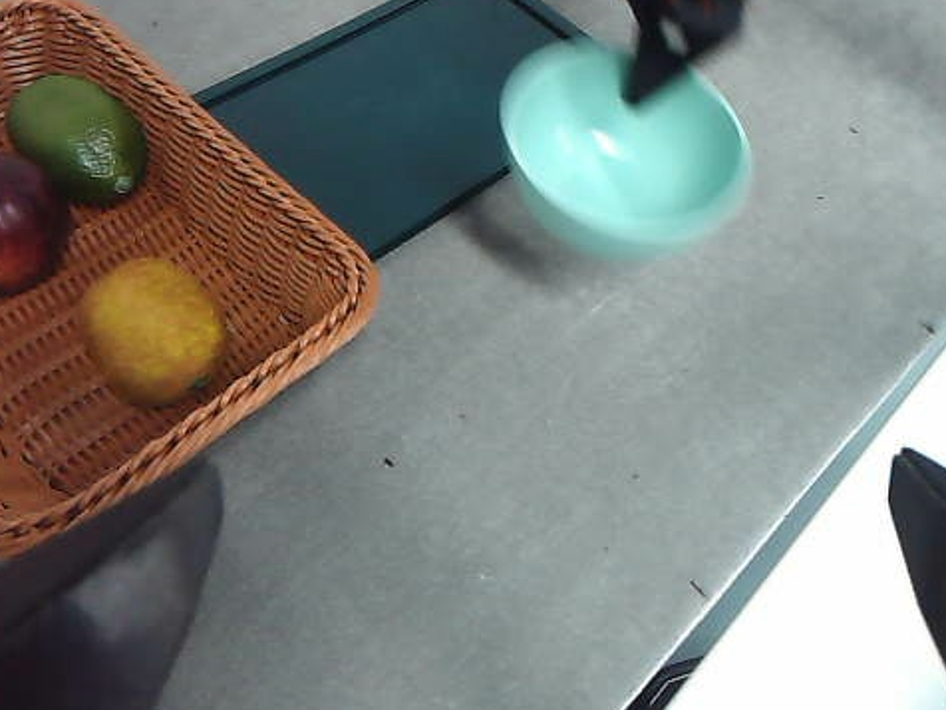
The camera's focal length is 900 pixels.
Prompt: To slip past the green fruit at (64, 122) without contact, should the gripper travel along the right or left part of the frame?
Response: right

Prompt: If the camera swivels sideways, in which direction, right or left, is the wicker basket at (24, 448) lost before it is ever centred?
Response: right

